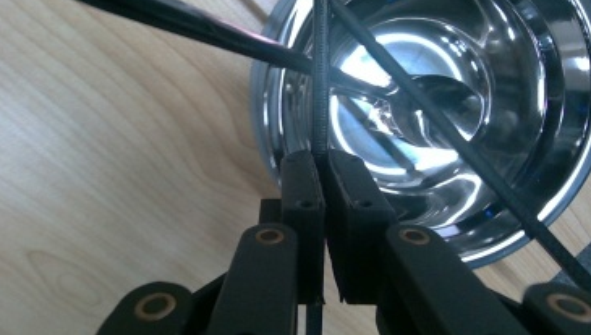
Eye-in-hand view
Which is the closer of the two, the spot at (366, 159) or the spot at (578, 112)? spot at (578, 112)
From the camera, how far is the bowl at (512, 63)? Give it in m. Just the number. 0.158
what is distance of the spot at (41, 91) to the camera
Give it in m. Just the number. 0.167
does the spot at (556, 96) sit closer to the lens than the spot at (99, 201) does Yes
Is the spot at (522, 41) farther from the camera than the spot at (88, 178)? No
